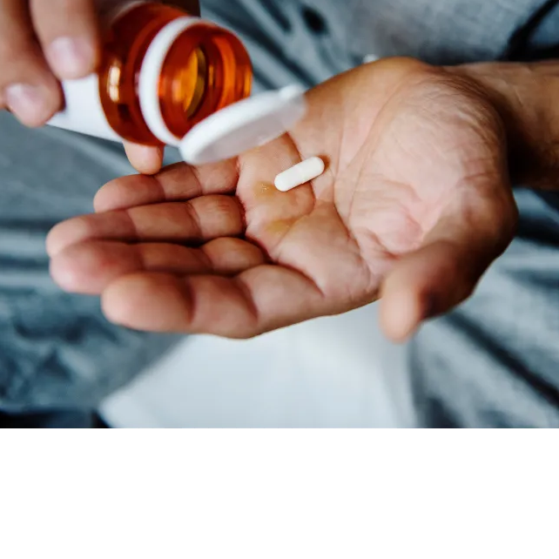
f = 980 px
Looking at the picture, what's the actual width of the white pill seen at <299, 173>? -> Best guess: 0.007 meters.
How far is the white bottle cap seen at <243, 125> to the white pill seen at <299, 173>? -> I get 0.057 meters.
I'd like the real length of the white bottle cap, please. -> It's 0.038 meters long.
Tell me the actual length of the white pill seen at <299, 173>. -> around 0.018 meters
